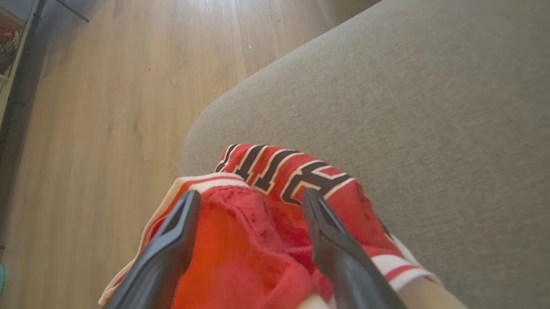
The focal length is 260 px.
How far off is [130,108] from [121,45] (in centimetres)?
42.0

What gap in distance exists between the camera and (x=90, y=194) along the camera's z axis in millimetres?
955

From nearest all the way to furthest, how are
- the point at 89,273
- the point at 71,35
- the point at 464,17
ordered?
the point at 464,17 < the point at 89,273 < the point at 71,35

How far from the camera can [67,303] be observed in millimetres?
824

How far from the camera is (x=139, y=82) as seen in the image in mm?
1036

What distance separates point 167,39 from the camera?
3.411 ft

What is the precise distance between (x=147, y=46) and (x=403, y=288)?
4.177ft

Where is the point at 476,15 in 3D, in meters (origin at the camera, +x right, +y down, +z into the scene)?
(0.140, -0.097, 0.193)

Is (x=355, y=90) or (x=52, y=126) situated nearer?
(x=355, y=90)

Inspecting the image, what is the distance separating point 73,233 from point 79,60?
100.6cm

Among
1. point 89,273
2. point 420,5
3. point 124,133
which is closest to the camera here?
point 420,5

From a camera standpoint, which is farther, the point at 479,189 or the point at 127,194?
the point at 127,194

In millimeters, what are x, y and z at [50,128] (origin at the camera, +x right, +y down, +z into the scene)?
(-1219, -147, 1285)

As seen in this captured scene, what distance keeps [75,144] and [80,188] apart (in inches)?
9.95

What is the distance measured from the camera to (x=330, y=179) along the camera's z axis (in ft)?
0.443

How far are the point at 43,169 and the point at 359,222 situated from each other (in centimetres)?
162.0

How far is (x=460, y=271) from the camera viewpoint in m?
0.143

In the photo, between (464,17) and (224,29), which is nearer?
(464,17)

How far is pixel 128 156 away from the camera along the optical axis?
924 millimetres

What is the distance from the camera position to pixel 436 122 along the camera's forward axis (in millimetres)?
177

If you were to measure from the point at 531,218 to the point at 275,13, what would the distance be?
833 millimetres

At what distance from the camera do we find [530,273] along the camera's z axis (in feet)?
0.429

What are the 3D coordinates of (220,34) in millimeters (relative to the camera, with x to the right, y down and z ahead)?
(-188, -410, 903)
